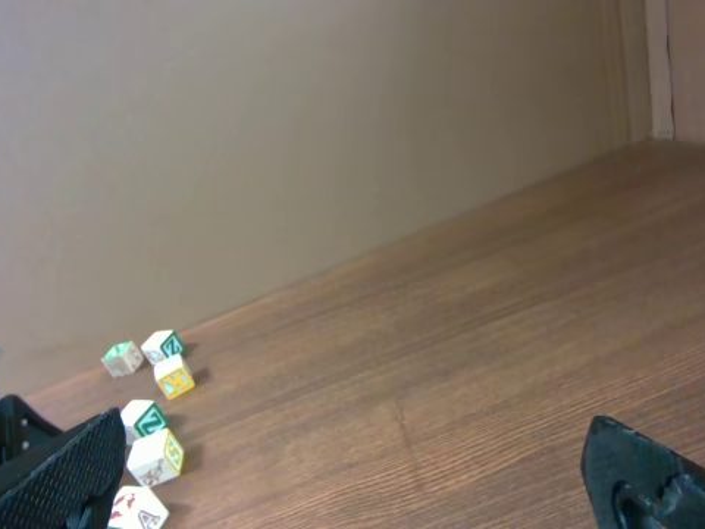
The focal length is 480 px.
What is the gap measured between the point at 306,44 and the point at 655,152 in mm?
453

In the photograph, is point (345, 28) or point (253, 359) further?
point (345, 28)

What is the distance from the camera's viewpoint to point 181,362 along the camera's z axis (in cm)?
49.3

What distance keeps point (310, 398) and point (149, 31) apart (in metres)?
0.420

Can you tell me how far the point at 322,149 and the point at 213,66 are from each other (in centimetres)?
15.2

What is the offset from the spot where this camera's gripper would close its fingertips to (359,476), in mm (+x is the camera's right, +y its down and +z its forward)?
(4, 108, 224)

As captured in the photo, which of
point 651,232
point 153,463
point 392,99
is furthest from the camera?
point 392,99

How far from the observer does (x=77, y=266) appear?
582mm

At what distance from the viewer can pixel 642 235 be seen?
1.463 ft

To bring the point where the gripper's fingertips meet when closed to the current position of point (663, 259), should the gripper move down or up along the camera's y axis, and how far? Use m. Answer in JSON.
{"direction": "up", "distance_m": 0.039}

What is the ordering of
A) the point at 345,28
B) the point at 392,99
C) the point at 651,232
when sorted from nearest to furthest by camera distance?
the point at 651,232 < the point at 345,28 < the point at 392,99

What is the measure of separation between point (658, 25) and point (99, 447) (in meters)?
0.723

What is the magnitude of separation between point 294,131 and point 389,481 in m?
0.409

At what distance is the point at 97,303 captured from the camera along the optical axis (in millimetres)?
603

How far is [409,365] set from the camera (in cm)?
40.3

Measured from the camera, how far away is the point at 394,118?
23.04 inches

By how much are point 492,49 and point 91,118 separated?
0.474 m

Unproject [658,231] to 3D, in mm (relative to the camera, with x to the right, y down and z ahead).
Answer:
(288, -31, 443)

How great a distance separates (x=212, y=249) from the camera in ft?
1.984

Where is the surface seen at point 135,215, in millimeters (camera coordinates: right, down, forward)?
(-261, -59, 573)

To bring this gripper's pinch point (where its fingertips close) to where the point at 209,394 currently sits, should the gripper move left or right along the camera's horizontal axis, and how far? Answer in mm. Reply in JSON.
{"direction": "left", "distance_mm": 142}

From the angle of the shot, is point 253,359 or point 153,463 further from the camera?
point 253,359

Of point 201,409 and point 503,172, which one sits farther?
point 503,172

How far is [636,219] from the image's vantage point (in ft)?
1.557

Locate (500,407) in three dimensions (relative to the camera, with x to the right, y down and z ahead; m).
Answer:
(0.102, 0.099, 0.328)

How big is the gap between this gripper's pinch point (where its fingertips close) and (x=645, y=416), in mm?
262

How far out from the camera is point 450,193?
634mm
